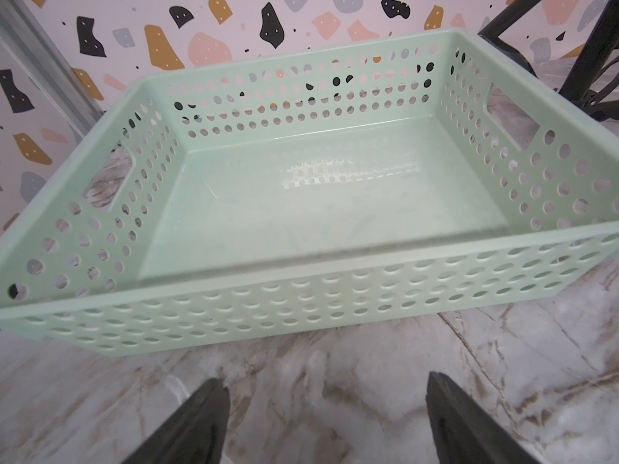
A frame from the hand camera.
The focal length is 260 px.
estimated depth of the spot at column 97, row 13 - 13 inches
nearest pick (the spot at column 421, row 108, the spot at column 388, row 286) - the spot at column 388, row 286
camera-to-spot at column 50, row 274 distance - 6 inches
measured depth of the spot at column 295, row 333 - 7 inches
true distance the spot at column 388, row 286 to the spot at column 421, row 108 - 10 inches
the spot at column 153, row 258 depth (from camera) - 9 inches
